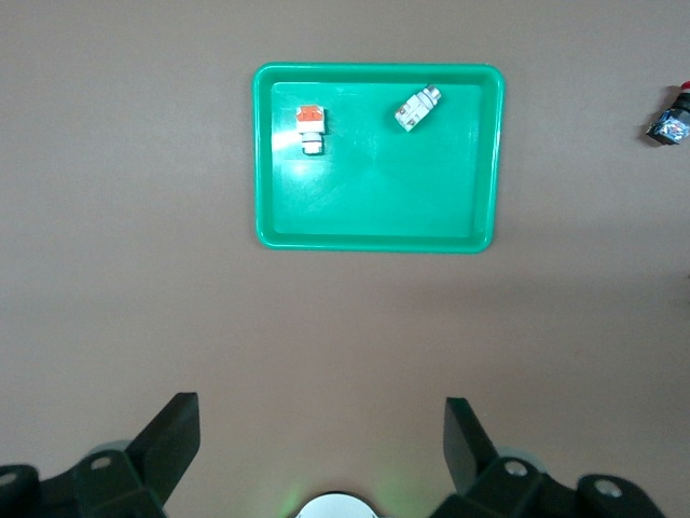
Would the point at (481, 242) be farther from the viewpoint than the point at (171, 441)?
yes
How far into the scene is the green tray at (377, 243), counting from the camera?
604mm
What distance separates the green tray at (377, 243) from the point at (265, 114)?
238mm
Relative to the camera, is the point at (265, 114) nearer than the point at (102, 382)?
yes
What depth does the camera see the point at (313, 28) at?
566mm
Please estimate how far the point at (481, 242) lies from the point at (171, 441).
528mm
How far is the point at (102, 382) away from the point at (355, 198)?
506mm
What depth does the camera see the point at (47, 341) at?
665mm
